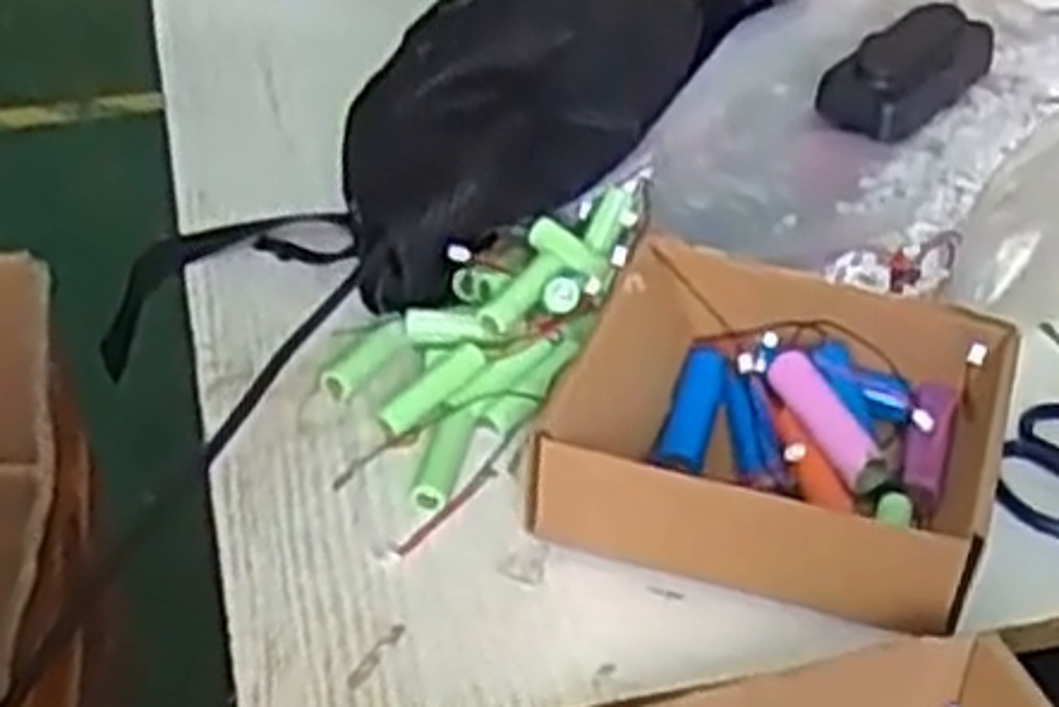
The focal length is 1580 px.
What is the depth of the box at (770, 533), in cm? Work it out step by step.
Edges: (546, 399), (994, 511)
Real size ~ 17.5 cm
Size in the image = sqrt((994 - 546)**2 + (511 - 399)**2) = 462 px
Distance from the camera = focal length * real size / size in the image = 1580 * 17.5 / 462 = 59.8 cm
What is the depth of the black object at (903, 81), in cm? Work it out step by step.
Edges: (835, 128), (977, 20)
Real size ~ 8.8 cm
Size in the image = sqrt((977 - 835)**2 + (128 - 20)**2) = 178 px
Distance from the camera = focal length * real size / size in the image = 1580 * 8.8 / 178 = 78.1 cm
